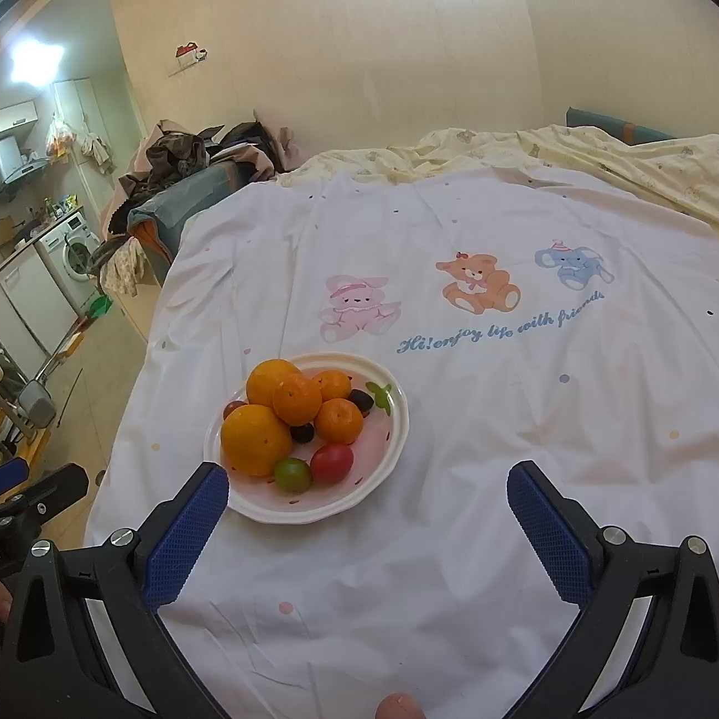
open gripper how much for the red oval fruit at (x=333, y=460)?
A) 1.8 cm
B) 3.7 cm
C) 2.5 cm
D) 5.4 cm
Answer: B
How far is the red oval fruit at (x=333, y=460) located from the plate at (x=379, y=443)?
A) 1.7 cm
B) 2.8 cm
C) 4.6 cm
Answer: C
How far away from the viewer does the white cartoon-print bed sheet at (x=567, y=323) sit?
A) 22.9 cm
B) 52.1 cm
C) 34.5 cm
Answer: C
Checking: how far is the red oval fruit at (x=333, y=460) from my camera right now?
A) 27.0 cm
B) 41.7 cm
C) 64.5 cm
D) 17.5 cm
Answer: A
